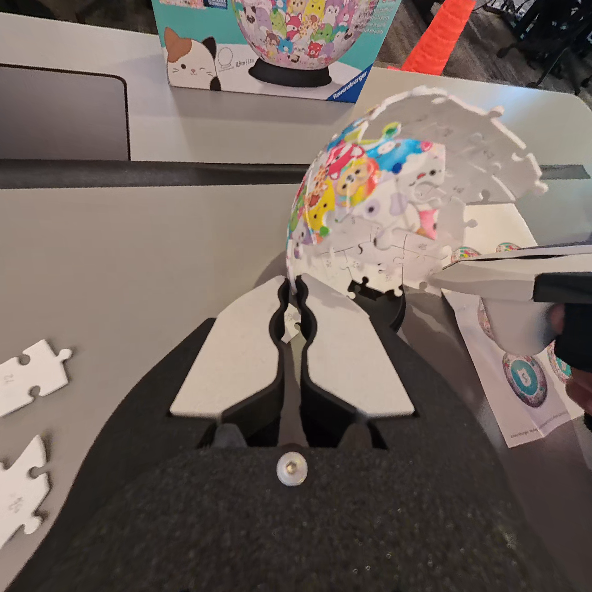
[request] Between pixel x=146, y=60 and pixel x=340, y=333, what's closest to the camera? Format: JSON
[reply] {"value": "pixel x=340, y=333"}
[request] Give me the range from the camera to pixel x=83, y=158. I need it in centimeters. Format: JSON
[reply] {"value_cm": 18.1}
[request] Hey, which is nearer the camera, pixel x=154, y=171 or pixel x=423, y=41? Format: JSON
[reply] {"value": "pixel x=154, y=171"}
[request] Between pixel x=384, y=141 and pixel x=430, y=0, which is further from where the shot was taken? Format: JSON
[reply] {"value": "pixel x=430, y=0"}
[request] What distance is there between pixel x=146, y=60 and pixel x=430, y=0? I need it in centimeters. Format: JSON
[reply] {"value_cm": 275.5}
